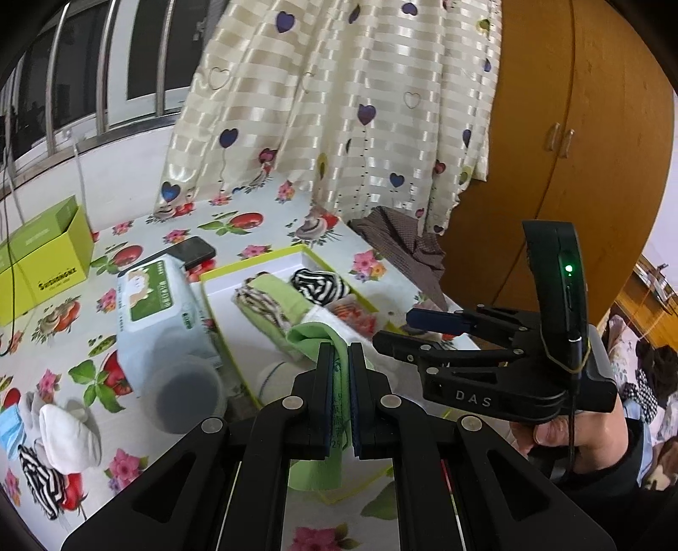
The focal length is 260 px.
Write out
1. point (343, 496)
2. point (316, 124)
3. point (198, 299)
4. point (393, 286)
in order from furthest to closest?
point (316, 124) > point (393, 286) > point (198, 299) > point (343, 496)

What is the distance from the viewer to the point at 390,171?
74.1cm

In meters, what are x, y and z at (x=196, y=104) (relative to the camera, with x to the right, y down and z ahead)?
(-0.282, -0.362, 0.375)

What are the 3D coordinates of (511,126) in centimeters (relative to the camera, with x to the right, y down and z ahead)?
(58.4, -53.1, 60.4)

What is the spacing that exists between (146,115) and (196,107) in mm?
138

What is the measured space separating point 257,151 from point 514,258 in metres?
0.87

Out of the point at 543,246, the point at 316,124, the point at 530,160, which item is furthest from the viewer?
the point at 530,160

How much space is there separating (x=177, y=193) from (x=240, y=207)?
0.15 m

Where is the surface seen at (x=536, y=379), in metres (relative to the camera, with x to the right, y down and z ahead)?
(0.104, 0.049, 0.101)

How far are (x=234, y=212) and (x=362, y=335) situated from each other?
402mm

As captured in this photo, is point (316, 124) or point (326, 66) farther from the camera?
point (316, 124)

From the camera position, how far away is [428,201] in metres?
0.85

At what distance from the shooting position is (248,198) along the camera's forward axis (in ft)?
1.78

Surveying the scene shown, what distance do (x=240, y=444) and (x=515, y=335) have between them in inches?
6.99

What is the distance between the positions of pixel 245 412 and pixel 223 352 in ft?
0.24

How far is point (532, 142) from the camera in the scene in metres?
0.57

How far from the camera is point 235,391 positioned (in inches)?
8.61

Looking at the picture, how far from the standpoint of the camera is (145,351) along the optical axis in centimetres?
17.5

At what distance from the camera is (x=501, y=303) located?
861mm

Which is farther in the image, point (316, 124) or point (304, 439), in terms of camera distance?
point (316, 124)

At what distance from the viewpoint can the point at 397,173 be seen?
0.74 meters

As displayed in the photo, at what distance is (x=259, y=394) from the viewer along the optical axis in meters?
0.18

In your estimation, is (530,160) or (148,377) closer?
(148,377)
